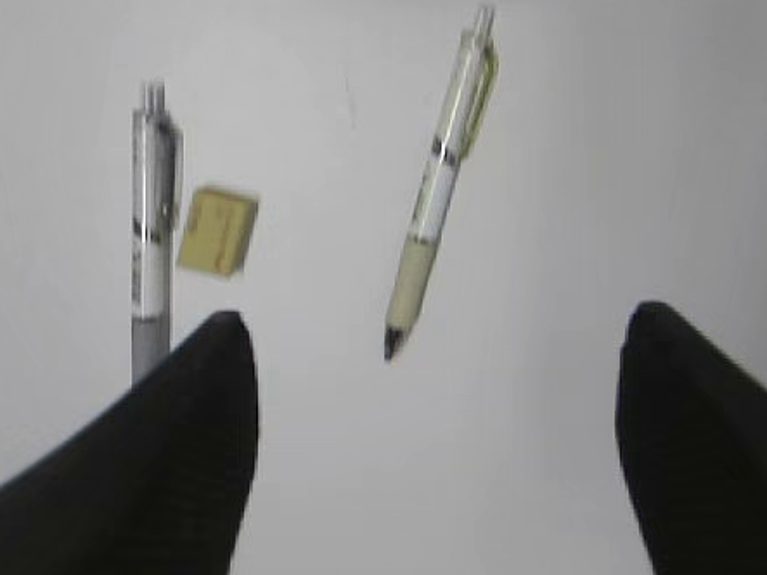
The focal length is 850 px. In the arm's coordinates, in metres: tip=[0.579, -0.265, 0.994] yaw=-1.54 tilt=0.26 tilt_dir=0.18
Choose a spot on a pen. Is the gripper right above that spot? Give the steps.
Pen: pixel (475, 64)
Spot straight below the gripper: (453, 174)
Offset right in the image ~ 0.007 m
Offset up in the image ~ 0.041 m
Image right, in the arm's axes = (cos(yaw), sin(yaw)) = (cos(-1.54), sin(-1.54)) = (0.031, -1.000)
Image up, in the arm's axes = (-sin(yaw), cos(yaw)) = (1.000, 0.031)
Move = offset right * image right + offset up * image up = 0.007 * (0.031, -1.000) + 0.041 * (1.000, 0.031) = (0.041, -0.006) m
Goal = tip + move = (0.579, -0.265) + (0.041, -0.006) = (0.620, -0.271) m
Length of the move = sqrt(0.041**2 + (-0.006)**2) = 0.041 m
Lined up (within 0.02 m)? 0.041 >= 0.02, so no
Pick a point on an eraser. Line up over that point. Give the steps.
Eraser: pixel (222, 213)
Spot straight below the gripper: (453, 174)
Offset right in the image ~ -0.088 m
Offset up in the image ~ -0.015 m
Image right, in the arm's axes = (cos(yaw), sin(yaw)) = (cos(-1.54), sin(-1.54)) = (0.031, -1.000)
Image up, in the arm's axes = (-sin(yaw), cos(yaw)) = (1.000, 0.031)
Move = offset right * image right + offset up * image up = -0.088 * (0.031, -1.000) + (-0.015) * (1.000, 0.031) = (-0.018, 0.088) m
Goal = tip + move = (0.579, -0.265) + (-0.018, 0.088) = (0.561, -0.177) m
Length of the move = sqrt((-0.018)**2 + 0.088**2) = 0.090 m
Already lined up (within 0.02 m)? 0.090 >= 0.02, so no
